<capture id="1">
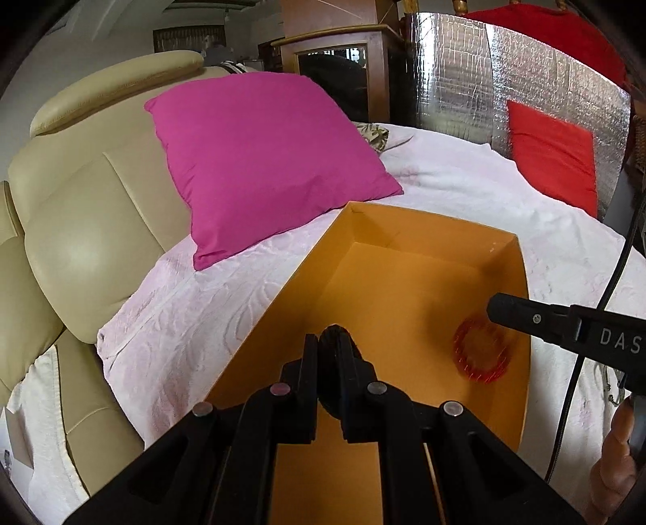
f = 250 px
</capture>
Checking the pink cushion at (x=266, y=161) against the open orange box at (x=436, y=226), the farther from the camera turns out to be the pink cushion.
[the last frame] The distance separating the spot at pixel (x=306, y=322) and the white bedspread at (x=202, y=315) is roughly 13.0 centimeters.
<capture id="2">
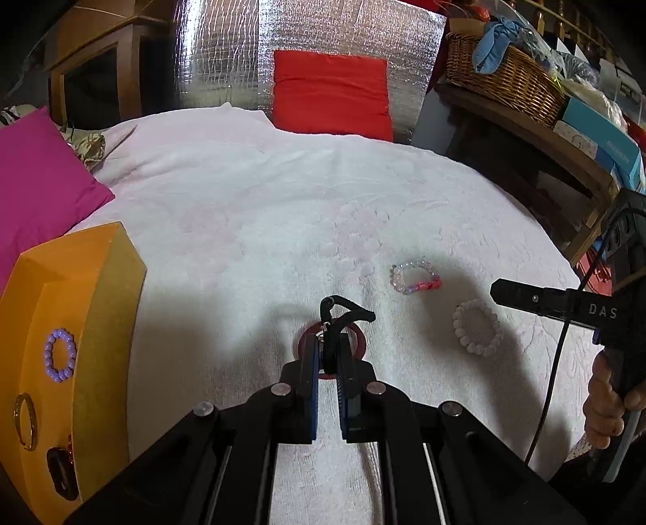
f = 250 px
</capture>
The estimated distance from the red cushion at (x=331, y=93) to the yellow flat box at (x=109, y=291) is 79.9 centimeters.
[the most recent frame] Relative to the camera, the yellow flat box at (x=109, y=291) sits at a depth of 13.6 centimeters.
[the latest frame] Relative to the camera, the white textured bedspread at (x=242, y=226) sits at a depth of 27.2 centimeters.
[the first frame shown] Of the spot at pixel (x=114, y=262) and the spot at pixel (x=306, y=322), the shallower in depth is the spot at pixel (x=306, y=322).
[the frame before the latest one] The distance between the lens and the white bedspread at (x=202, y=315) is 26.9 centimeters.
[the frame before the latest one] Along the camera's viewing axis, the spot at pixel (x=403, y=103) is 81.1 centimeters out.
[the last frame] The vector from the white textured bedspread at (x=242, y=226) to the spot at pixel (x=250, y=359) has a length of 16.0 centimeters.
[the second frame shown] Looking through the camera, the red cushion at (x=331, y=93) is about 63.3 centimeters away.
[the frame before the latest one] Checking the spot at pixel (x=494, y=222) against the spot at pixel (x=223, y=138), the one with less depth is the spot at pixel (x=223, y=138).
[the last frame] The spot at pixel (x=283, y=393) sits 7.6 centimeters from the camera.
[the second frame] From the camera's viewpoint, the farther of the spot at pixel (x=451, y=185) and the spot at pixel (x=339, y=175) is the spot at pixel (x=451, y=185).
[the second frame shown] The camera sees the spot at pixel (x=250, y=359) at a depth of 17.4 centimeters.
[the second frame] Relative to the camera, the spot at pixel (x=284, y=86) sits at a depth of 62.1 centimeters.
